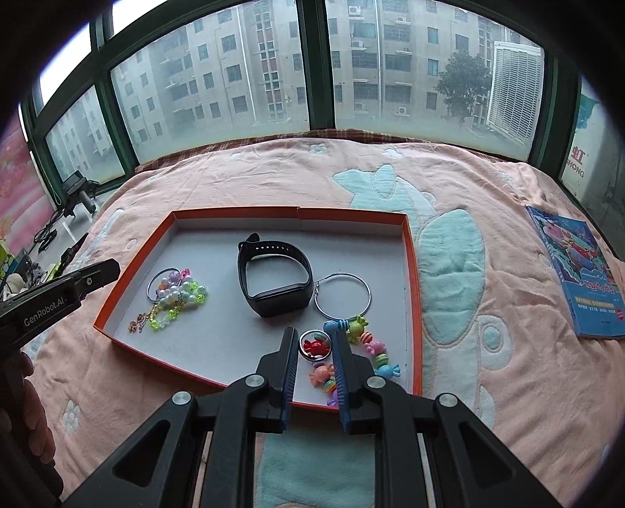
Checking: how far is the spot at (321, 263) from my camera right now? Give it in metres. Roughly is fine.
0.23 m.
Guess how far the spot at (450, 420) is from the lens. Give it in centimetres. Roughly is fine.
5 cm.
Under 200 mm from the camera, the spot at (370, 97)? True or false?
False.
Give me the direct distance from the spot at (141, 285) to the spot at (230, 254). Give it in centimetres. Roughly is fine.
12 cm.
